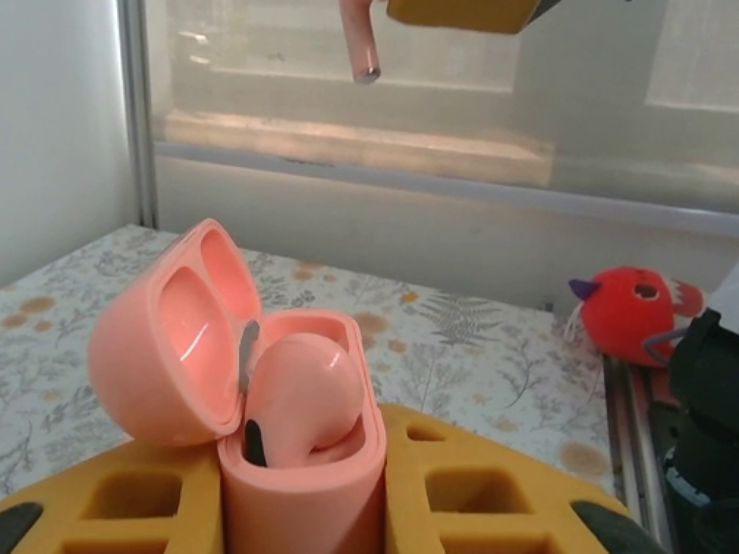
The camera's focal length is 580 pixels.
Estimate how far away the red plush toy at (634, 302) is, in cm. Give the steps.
True size ≈ 9.6 cm
Endpoints: (616, 356), (645, 270)
Size in the image = √((645 − 616)² + (356 − 270)²) = 91 px
Distance = focal length × true size / size in the image = 580 × 9.6 / 91 = 61.2 cm
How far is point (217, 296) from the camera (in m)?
0.09
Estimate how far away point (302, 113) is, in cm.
86.7
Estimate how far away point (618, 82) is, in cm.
70.4
